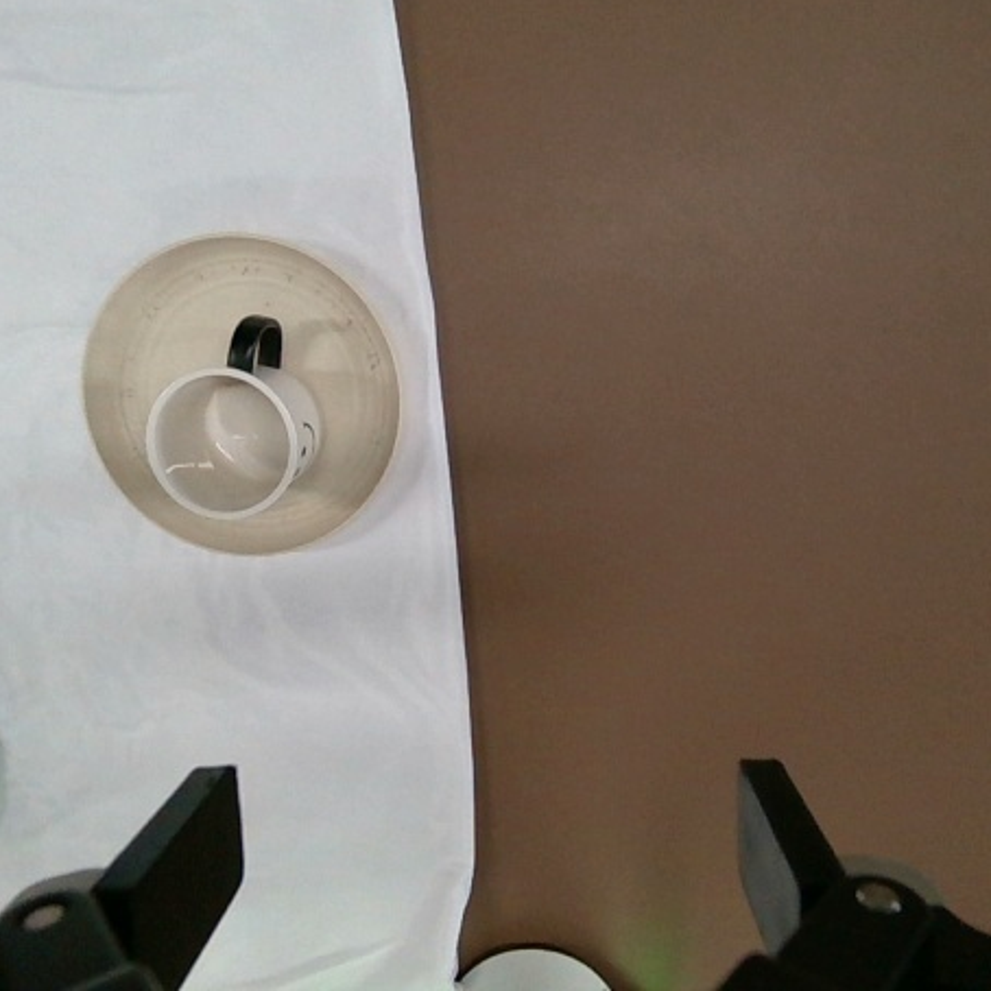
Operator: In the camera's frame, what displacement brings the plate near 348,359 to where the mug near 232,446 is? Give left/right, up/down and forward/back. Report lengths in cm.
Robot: Left by 8.2 cm / down by 6.2 cm / back by 0.1 cm
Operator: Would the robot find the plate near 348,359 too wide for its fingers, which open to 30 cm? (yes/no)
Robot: No
